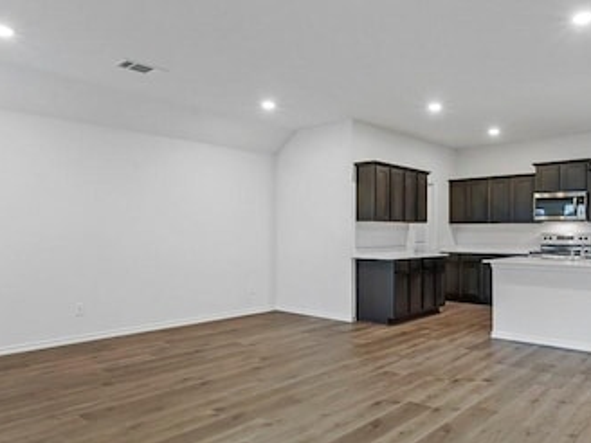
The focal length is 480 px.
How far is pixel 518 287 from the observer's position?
5250mm

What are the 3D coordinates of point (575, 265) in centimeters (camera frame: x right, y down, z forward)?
(294, 46, 471)

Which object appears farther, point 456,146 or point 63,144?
point 456,146

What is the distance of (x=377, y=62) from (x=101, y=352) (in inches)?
161

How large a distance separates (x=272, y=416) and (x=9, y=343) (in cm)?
349

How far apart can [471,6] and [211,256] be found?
16.4 ft

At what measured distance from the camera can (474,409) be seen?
330 cm

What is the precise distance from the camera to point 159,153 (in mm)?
6667

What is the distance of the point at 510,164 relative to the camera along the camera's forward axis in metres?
8.04

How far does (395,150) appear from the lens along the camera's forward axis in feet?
24.6

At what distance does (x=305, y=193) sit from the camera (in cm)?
734

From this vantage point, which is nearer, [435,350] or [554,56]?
[554,56]

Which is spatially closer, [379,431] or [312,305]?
[379,431]

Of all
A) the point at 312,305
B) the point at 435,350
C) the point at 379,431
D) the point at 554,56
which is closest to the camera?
the point at 379,431

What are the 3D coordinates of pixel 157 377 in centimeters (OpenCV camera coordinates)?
(-116, 136, 440)

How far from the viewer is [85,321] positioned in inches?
236

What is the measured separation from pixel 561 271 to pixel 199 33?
13.9 feet

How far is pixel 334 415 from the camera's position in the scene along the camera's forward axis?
3347mm

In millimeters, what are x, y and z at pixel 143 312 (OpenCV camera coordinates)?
(-1876, 1159, 6437)

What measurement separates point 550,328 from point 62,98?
230 inches

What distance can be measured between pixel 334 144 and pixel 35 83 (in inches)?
141

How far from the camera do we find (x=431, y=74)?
467cm

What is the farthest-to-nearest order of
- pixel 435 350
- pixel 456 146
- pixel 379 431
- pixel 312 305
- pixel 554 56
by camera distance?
1. pixel 456 146
2. pixel 312 305
3. pixel 435 350
4. pixel 554 56
5. pixel 379 431
